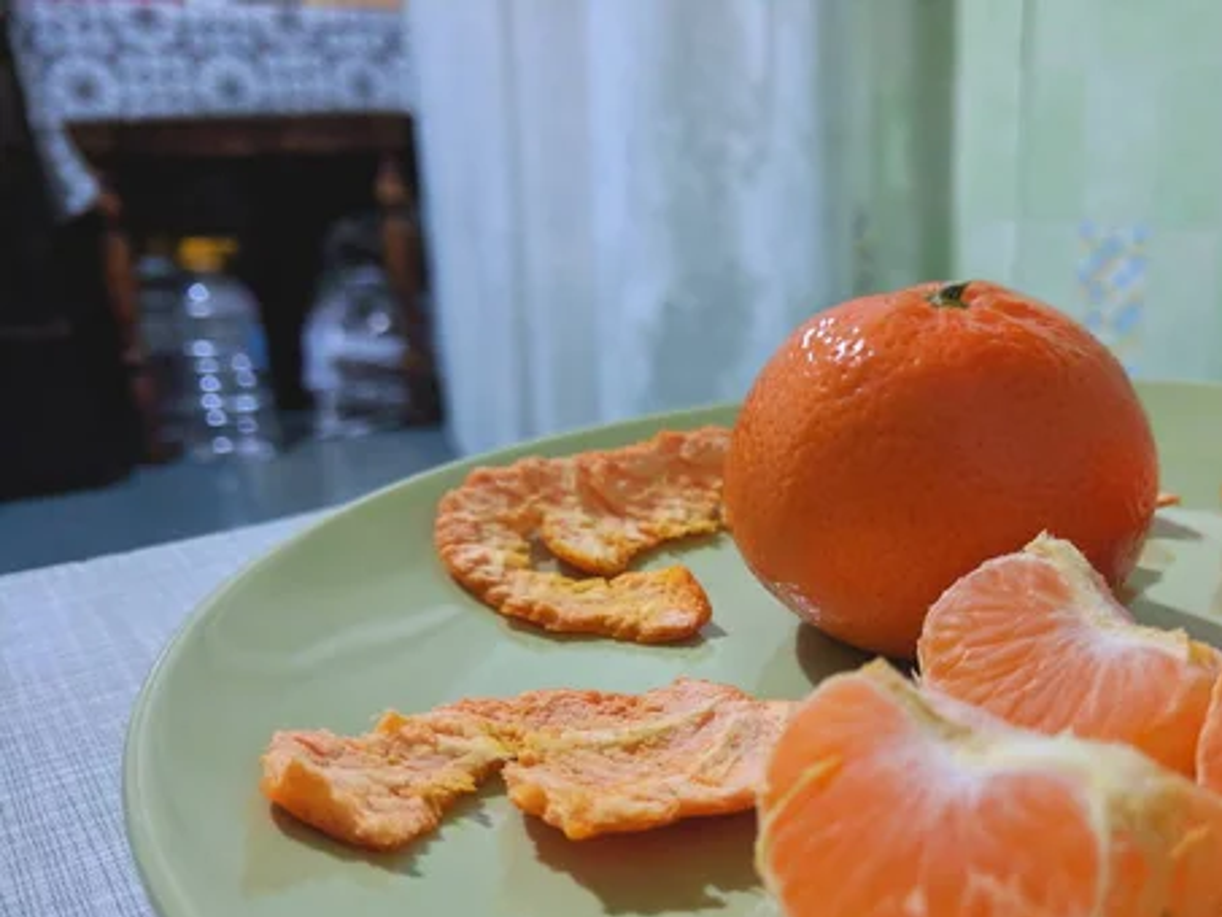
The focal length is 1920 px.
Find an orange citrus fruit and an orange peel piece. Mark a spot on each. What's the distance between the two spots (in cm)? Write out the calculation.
Orange citrus fruit: pixel (980, 867), depth ≈ 19.5 cm
Orange peel piece: pixel (589, 535), depth ≈ 33.5 cm
Gap in the image plane ≈ 6.8 cm
Depth gap = 33.5 - 19.5 = 14.0 cm
Distance = sqrt(gap in the image plane^2 + depth gap^2) = sqrt(6.8^2 + 14.0^2) = 15.6 cm
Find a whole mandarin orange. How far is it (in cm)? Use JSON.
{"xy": [932, 454], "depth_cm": 27.9}
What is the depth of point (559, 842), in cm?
23.9
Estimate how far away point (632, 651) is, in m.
0.298
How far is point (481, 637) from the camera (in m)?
0.298
